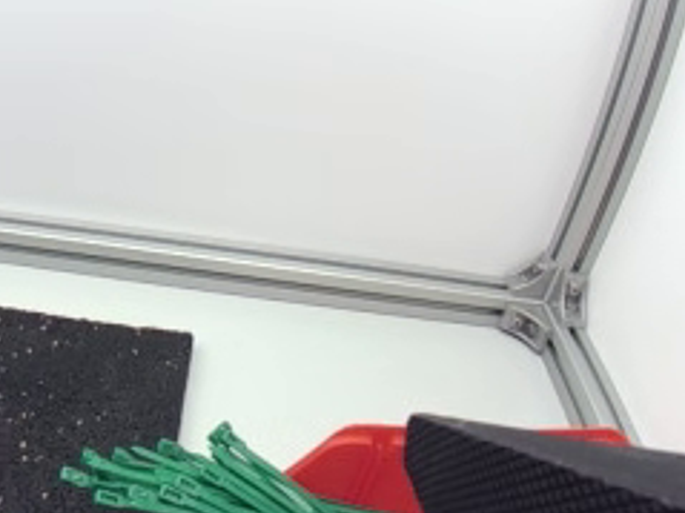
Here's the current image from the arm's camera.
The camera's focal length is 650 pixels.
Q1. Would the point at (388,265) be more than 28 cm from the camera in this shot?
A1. yes

